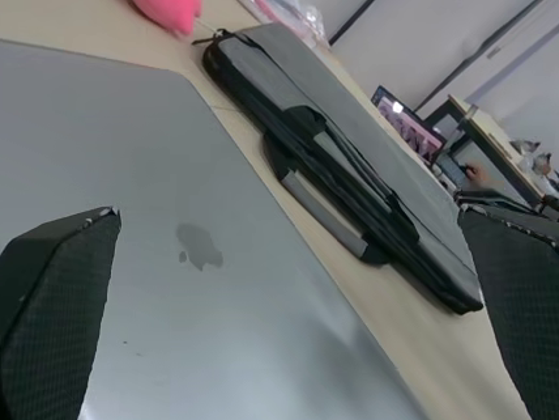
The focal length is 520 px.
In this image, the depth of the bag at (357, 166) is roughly fifty-four centimetres.
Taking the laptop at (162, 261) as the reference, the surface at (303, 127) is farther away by twenty-four centimetres.
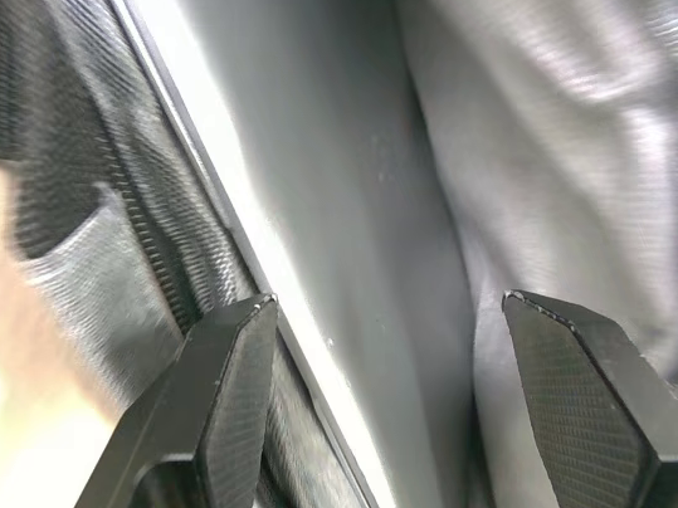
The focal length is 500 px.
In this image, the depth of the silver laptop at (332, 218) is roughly twelve centimetres.
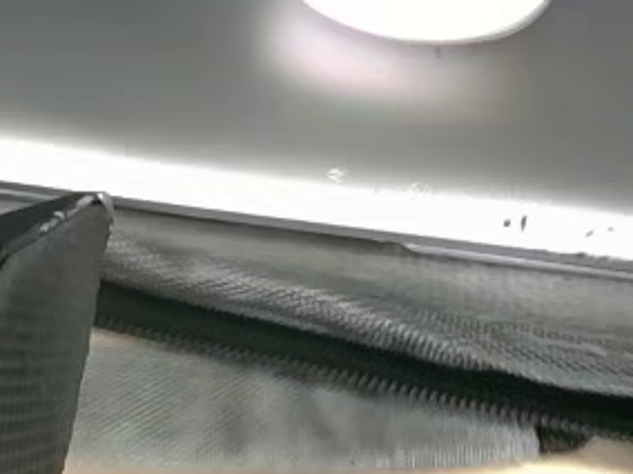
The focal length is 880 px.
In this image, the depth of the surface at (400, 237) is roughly fifteen centimetres.
